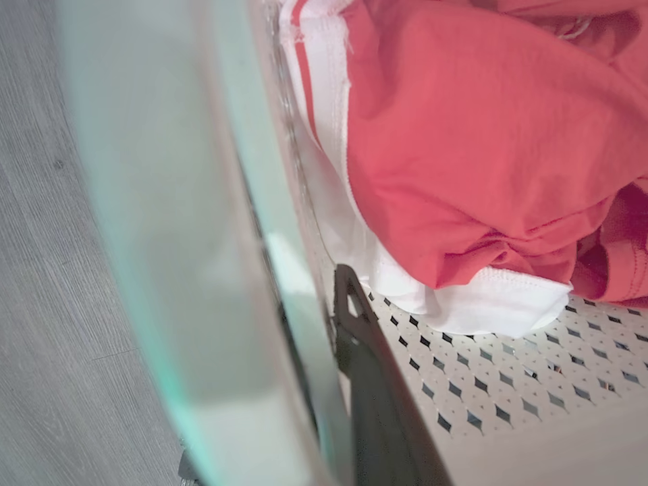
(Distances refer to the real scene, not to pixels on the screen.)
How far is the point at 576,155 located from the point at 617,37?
44mm

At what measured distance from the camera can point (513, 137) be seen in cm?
11.4

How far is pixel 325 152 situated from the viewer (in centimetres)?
10.4

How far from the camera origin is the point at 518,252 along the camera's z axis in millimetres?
148

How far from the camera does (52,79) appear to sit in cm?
33.6

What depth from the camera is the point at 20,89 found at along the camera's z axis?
33.5 centimetres

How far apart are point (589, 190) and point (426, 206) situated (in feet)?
0.208

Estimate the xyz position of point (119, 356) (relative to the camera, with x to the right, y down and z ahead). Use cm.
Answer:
(-26.6, 14.7, 43.7)

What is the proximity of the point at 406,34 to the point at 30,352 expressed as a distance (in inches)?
21.86

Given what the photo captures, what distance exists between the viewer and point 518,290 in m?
0.149

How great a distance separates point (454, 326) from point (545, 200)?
7.6 cm

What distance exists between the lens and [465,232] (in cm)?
12.9

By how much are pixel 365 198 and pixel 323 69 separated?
0.134ft

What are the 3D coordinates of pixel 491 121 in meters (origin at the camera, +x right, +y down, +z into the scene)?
(0.058, -0.042, 0.111)

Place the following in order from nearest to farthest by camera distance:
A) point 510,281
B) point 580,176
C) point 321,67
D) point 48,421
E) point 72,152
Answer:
1. point 321,67
2. point 580,176
3. point 510,281
4. point 72,152
5. point 48,421

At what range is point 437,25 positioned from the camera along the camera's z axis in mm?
100

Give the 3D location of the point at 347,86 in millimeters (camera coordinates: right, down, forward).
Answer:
(7, -46, 95)

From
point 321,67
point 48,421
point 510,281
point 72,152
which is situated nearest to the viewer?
point 321,67

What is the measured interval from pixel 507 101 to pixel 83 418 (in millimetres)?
605

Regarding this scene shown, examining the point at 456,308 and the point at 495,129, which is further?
the point at 456,308

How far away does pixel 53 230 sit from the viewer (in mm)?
380

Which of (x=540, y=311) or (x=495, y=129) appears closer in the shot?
(x=495, y=129)

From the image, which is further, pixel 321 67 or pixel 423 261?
pixel 423 261
